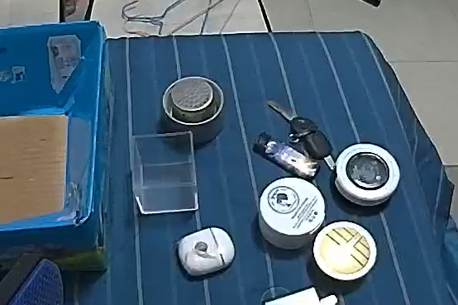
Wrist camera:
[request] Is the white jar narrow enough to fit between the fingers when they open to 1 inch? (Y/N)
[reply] N.
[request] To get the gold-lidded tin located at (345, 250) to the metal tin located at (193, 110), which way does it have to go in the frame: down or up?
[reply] Up.
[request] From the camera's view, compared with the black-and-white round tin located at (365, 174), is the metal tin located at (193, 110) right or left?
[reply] Left.
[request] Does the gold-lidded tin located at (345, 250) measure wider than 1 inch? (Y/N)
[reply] Y.
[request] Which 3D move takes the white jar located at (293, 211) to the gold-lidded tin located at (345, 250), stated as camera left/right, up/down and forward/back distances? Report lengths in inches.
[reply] Right by 2.1 inches, then down by 1.6 inches, then back by 0.5 inches.
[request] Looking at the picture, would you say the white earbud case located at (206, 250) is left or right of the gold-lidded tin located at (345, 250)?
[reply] Left.
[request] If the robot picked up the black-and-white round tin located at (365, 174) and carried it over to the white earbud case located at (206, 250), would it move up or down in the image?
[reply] Down.
